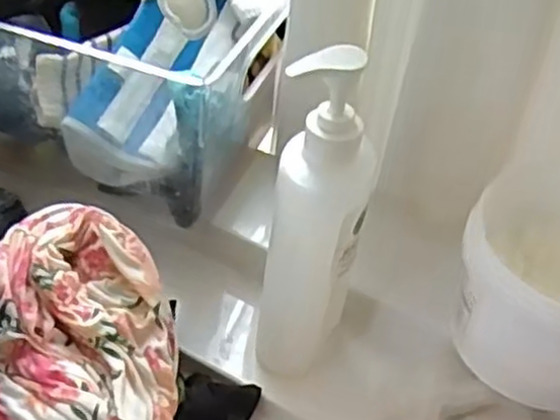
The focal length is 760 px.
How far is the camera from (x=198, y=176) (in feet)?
1.686

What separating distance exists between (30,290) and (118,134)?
15.8 cm

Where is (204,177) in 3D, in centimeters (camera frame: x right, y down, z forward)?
(-5.2, -2.2, 51.9)

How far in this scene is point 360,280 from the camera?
0.547m

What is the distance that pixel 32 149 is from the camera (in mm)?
585

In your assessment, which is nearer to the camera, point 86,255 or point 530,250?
point 86,255

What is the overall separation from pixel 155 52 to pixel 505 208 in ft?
0.910

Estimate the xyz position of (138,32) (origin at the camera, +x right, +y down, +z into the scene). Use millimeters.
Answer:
(-108, -135, 574)

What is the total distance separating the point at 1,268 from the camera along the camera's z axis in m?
0.440

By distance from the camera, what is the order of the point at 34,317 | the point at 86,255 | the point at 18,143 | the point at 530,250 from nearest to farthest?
the point at 34,317 → the point at 86,255 → the point at 530,250 → the point at 18,143

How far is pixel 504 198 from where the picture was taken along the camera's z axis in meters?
0.521

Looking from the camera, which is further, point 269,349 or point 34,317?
point 269,349

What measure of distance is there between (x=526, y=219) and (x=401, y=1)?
0.165 m

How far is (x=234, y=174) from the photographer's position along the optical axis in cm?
58.2

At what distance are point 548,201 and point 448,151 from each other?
0.074 meters

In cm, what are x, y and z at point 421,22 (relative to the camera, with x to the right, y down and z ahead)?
(8.8, -11.8, 49.0)

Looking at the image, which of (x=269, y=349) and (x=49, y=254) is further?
(x=269, y=349)

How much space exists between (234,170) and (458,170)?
16.3 centimetres

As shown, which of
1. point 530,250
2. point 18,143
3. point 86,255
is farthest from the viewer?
point 18,143

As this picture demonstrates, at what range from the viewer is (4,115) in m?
0.558

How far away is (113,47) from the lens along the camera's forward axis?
0.568 metres

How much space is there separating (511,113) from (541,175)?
4.5cm

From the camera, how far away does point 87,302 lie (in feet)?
1.459
